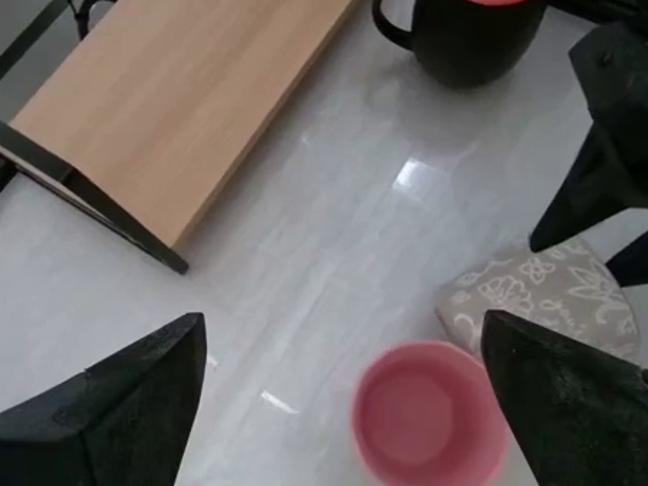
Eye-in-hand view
**Distance of the pink mug from the lens? I need it in cm. Digits only.**
32.0

**how much do we translate the arm in the plane at right angles to the fingers to target the pink mug
I need it in cm.**
right by 7.7; down by 16.4

